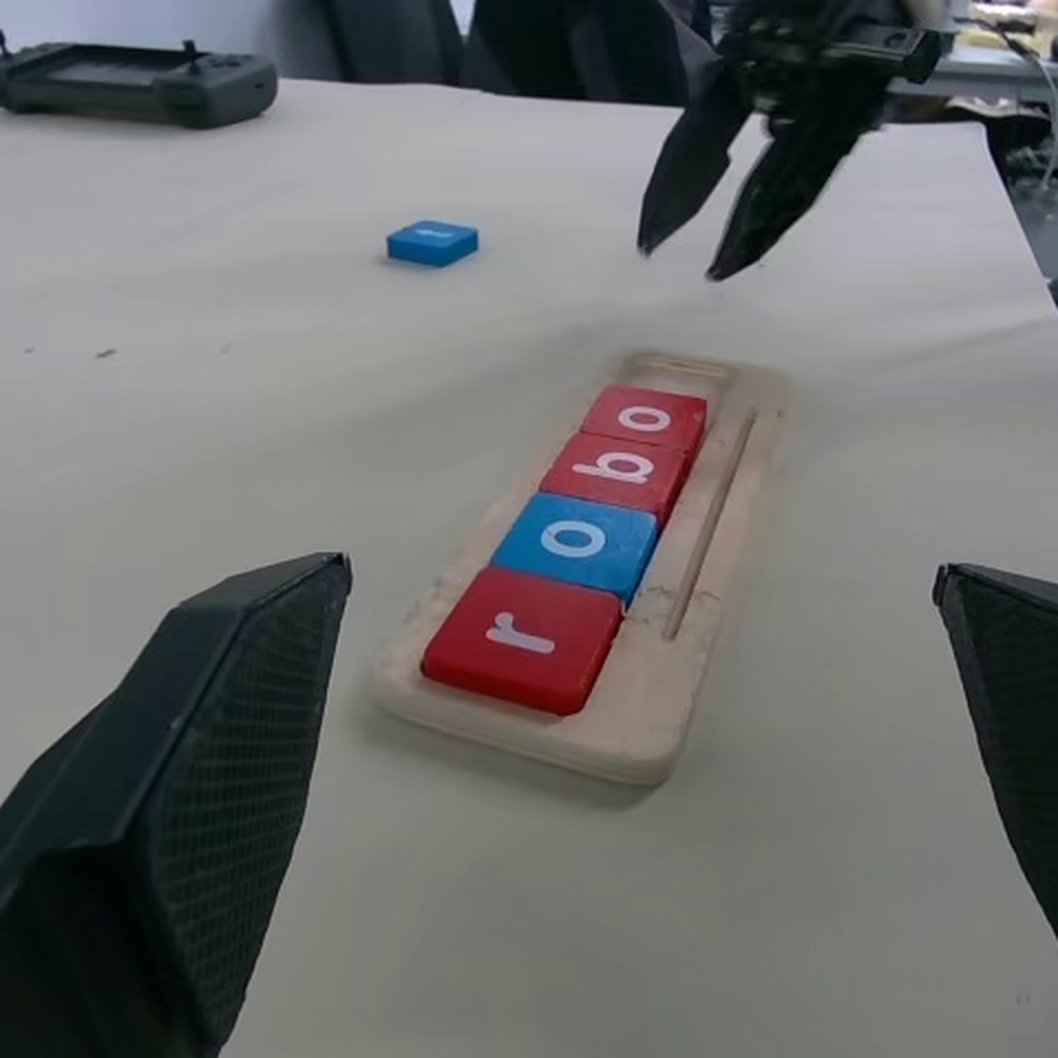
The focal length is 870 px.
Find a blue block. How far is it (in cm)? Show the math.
Position in the image: (579, 542)
Edge pixels: (513, 523), (648, 560)
Size in the image = sqrt((648 - 513)**2 + (560 - 523)**2) = 140 px
Physical size ~ 3.1 cm
Depth = focal length * physical size / size in the image = 870 * 3.1 / 140 = 19.3 cm
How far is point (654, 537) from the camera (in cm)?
19.8
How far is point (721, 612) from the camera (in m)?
0.180
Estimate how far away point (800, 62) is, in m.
0.261
